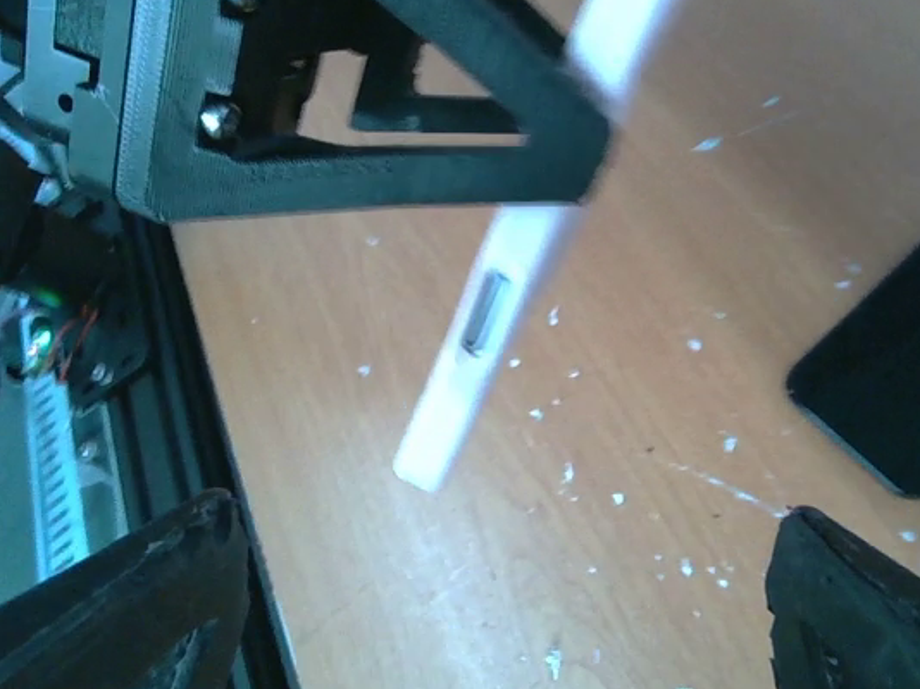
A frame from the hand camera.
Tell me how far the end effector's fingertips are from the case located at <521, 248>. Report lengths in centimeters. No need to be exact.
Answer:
6
